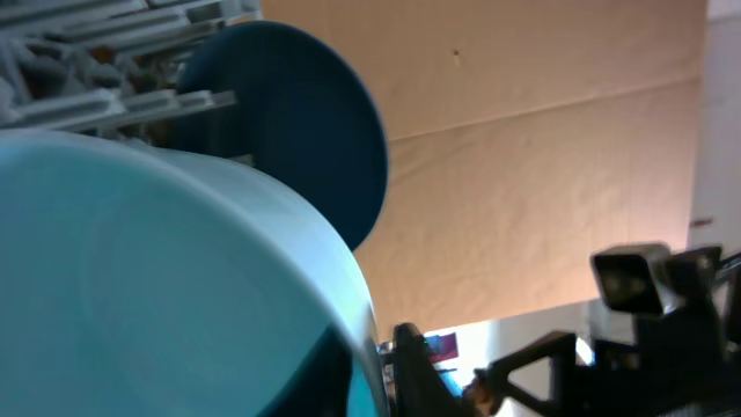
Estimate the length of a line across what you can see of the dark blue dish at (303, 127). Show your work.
True size ≈ 17.6 cm
Edge pixels: (187, 65), (387, 172)
Size in pixels = √((387 - 187)² + (172 - 65)²) = 227 px
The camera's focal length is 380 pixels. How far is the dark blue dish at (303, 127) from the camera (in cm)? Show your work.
Depth = focal length × true size / size in pixels = 380 × 17.6 / 227 = 29.5 cm
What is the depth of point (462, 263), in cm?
73.1
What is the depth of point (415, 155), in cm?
66.2
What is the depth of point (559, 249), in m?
0.73
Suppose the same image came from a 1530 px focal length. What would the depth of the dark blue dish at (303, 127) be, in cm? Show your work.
Depth = focal length × true size / size in pixels = 1530 × 17.6 / 227 = 118.6 cm
